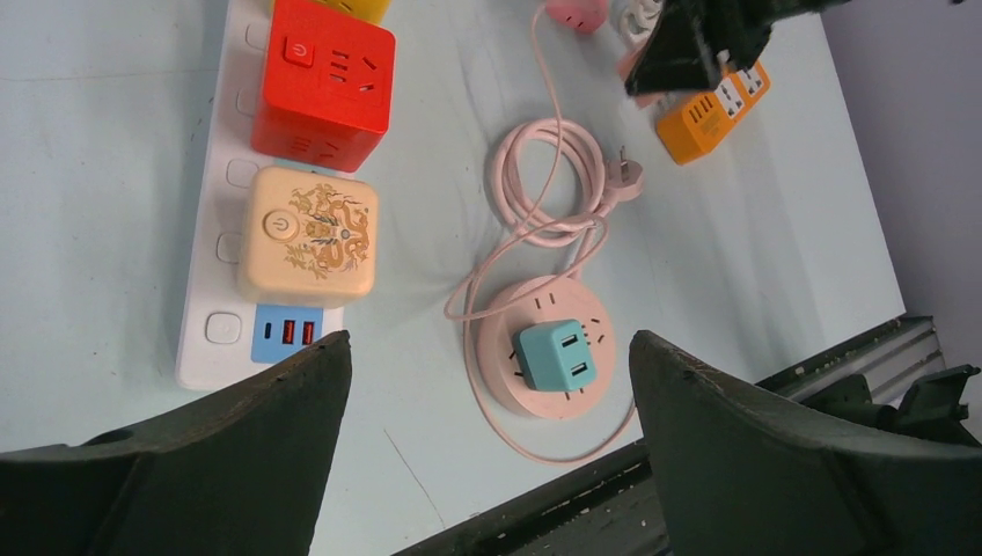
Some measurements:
<question>Please report the offset of the white power strip from the fingertips as a signed x, y, z triple in mm along the camera axes x forward, y left, z up.</question>
<answer>(97, 137, -24)</answer>
<question>Give me the position of the socket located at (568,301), taking the gripper's closed fingertip point as the reference, in mm along the camera axes (x forward, y left, z up).</question>
<answer>(207, -54, 2)</answer>
<question>State the position of the teal adapter relative to the fingertips of the gripper as x, y, z values in mm, with the camera axes being x forward, y left, z up.</question>
<answer>(143, -38, -32)</answer>
